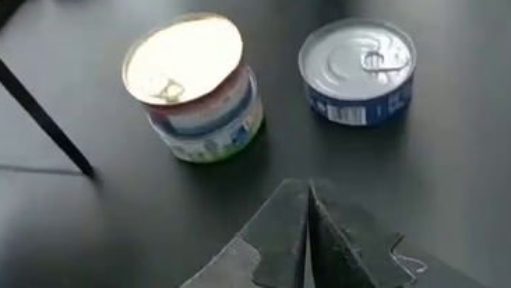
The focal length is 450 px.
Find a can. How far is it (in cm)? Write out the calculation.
Pixel: (359, 52)
Endpoints: (302, 72), (413, 72)
Span in the image = 413 - 302 = 111 px
True span ≈ 8.0 cm
Distance from the camera = focal length * true span / span in the image = 450 * 8.0 / 111 = 32.4 cm
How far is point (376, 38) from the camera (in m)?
0.341
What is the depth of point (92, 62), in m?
0.449
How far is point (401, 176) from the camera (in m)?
0.305
